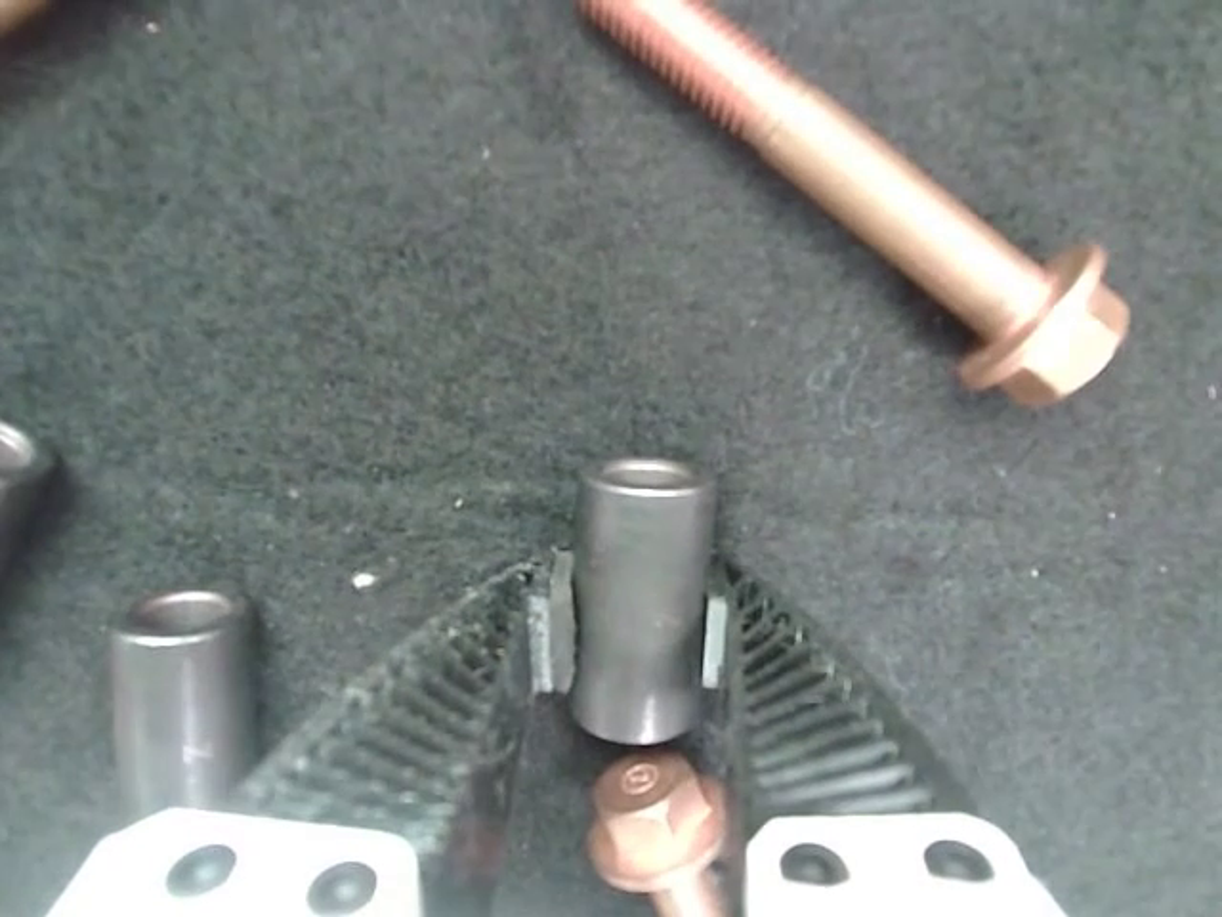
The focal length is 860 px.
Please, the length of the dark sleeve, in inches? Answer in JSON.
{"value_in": 1.5}

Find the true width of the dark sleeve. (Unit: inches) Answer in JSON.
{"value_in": 0.8}

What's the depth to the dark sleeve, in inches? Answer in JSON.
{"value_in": 4.2}

